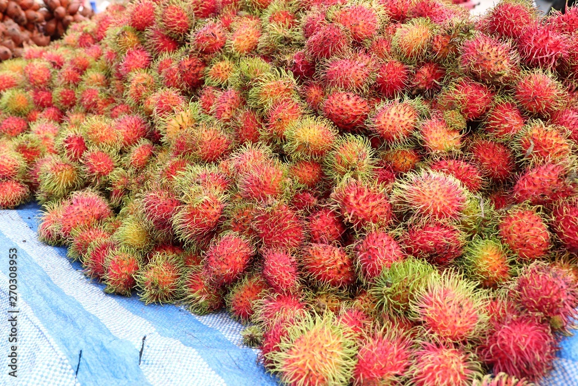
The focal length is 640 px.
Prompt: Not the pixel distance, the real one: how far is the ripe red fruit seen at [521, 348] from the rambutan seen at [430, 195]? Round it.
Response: 14 centimetres

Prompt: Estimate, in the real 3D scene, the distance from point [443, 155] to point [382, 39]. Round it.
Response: 14 centimetres

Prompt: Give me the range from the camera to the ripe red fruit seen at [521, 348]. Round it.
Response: 43 centimetres

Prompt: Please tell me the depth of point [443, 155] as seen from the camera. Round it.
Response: 55 centimetres

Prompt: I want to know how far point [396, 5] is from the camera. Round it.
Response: 65 centimetres

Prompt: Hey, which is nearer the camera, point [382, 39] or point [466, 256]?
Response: Point [466, 256]

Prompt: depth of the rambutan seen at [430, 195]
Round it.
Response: 51 centimetres

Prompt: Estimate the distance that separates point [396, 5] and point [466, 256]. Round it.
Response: 29 centimetres

